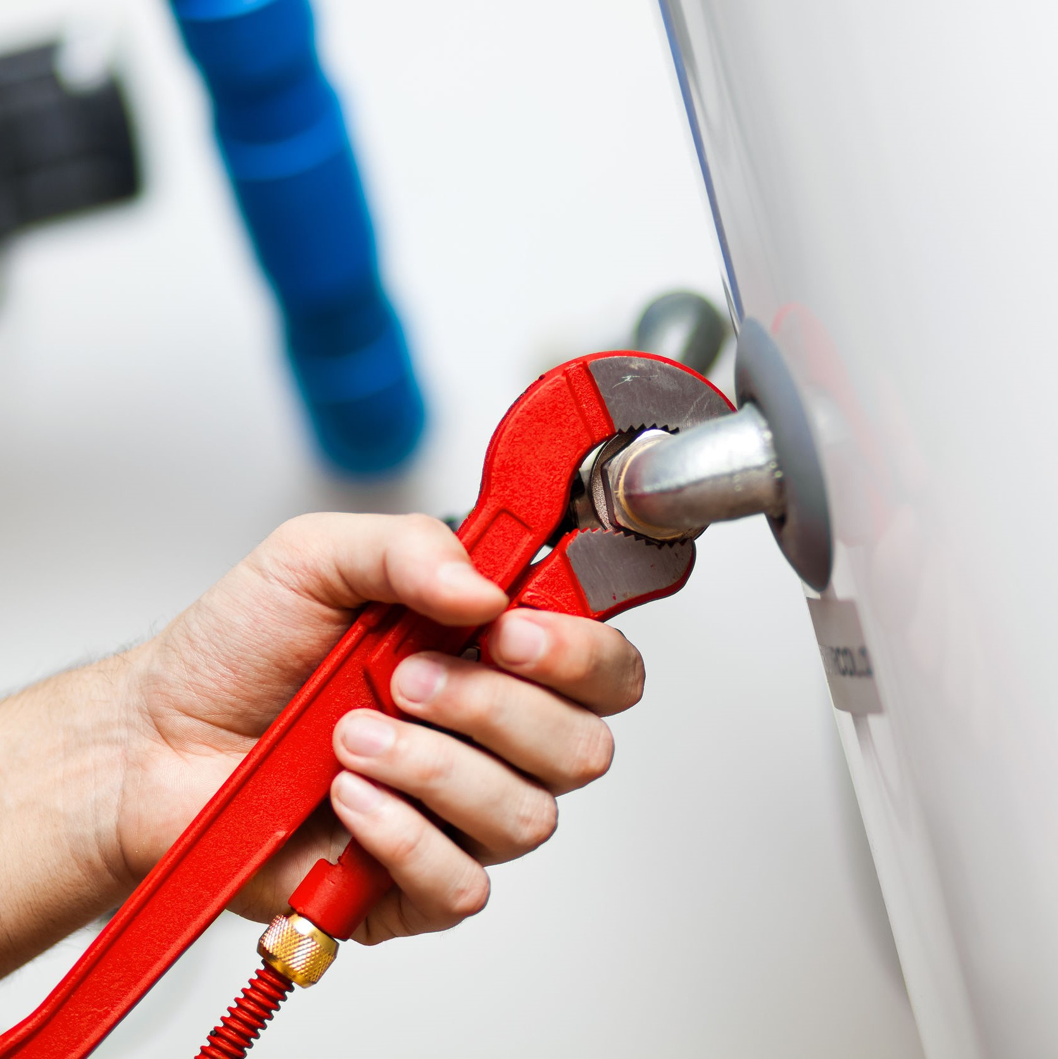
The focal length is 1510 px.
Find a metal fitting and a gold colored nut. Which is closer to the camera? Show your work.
Metal fitting: pixel (697, 477), depth ≈ 33.3 cm
Gold colored nut: pixel (297, 949), depth ≈ 39.5 cm
Compare the depths: 33.3 < 39.5
Closer to the camera: metal fitting
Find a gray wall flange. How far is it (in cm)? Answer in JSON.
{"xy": [790, 452], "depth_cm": 32.8}
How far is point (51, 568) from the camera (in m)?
0.583
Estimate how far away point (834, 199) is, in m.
0.304
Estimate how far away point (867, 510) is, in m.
0.315
